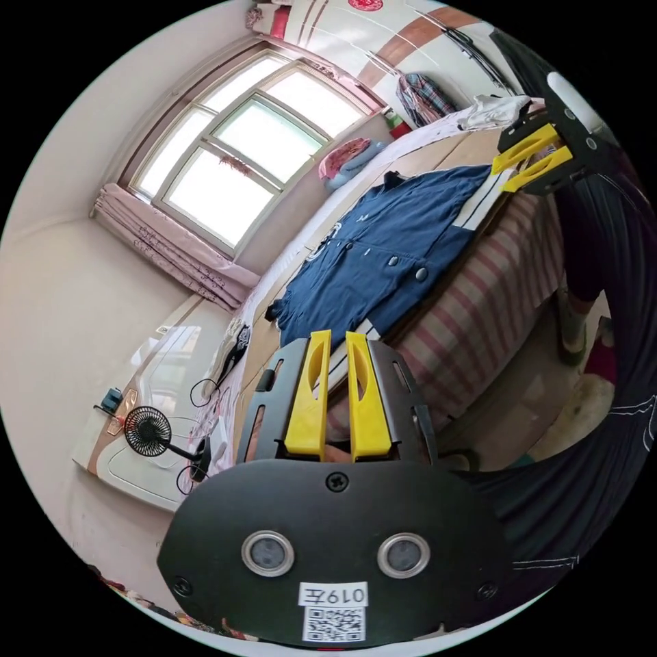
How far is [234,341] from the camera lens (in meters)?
1.10

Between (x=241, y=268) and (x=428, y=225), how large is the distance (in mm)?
2726

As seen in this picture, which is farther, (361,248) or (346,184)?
(346,184)

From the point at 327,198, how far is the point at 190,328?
252.1cm

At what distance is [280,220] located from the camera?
2.54m

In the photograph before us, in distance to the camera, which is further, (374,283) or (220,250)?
(220,250)

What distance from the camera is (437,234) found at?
31.9 centimetres

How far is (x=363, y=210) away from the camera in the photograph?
30.22 inches

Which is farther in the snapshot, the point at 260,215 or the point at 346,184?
the point at 260,215

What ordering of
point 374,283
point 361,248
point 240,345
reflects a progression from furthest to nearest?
point 240,345, point 361,248, point 374,283

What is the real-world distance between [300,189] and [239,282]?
5.479 ft

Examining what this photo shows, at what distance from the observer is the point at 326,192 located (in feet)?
8.06

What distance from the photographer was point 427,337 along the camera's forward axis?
0.32m

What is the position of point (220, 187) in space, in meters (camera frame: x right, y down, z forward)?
(-1.765, -2.297, 2.245)

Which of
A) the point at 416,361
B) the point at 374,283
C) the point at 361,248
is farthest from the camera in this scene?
the point at 361,248

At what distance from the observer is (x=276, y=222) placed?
2.54m

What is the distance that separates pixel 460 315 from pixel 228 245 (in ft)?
10.82

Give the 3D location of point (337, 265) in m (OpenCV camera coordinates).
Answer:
(0.018, -0.216, 0.604)

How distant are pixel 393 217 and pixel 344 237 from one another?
23.9cm

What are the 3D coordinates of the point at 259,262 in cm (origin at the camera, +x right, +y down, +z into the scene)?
(-110.1, -107.2, 272.7)

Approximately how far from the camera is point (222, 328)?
2.28 meters

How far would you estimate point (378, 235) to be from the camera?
0.51 metres

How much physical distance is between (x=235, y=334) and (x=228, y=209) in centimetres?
258.7
